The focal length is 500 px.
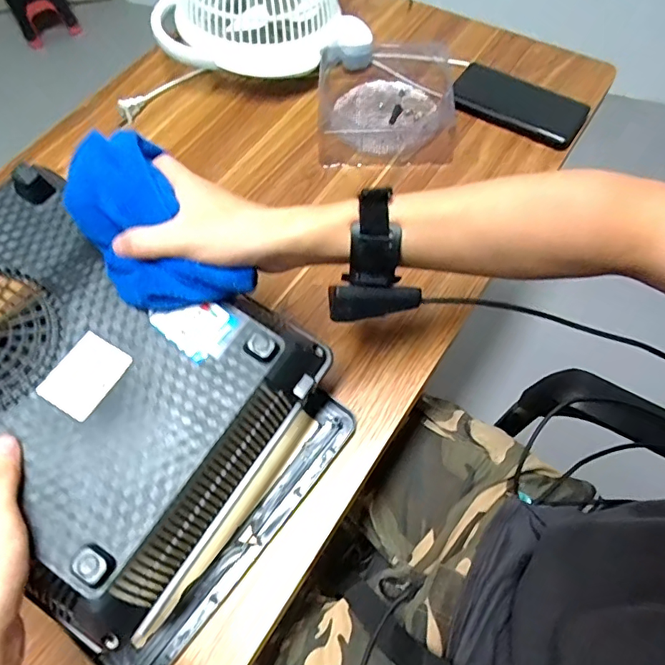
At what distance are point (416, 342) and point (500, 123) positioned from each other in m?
0.336

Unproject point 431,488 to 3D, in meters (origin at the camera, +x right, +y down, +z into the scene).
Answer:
(0.121, 0.191, 0.614)

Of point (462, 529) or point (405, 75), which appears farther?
point (405, 75)

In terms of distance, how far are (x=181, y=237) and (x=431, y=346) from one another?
266mm

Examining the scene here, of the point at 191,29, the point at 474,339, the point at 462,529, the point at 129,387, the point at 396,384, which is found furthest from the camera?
the point at 474,339

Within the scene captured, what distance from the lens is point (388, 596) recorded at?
23.23 inches

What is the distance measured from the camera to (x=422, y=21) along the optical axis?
0.804 m

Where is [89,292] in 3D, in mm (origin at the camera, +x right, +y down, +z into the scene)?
(-190, -31, 393)

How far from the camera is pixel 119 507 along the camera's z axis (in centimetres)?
33.4

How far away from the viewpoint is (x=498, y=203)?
34.2 cm

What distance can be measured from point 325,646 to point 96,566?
344 millimetres

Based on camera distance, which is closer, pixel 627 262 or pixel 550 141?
pixel 627 262

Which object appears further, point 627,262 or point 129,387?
point 129,387

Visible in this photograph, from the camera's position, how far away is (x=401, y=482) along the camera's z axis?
2.063 ft

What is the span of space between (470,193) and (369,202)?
7.0cm

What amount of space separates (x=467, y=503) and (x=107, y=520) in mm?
413

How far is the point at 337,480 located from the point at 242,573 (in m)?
0.113

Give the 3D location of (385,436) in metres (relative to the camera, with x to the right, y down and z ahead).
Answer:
(0.050, 0.100, 0.481)

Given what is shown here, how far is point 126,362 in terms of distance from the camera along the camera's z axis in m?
0.373

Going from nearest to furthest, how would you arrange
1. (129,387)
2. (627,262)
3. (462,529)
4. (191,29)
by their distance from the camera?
(627,262) → (129,387) → (462,529) → (191,29)

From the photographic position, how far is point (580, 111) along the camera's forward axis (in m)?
0.663

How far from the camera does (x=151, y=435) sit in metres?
0.356

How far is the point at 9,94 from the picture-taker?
2100 mm
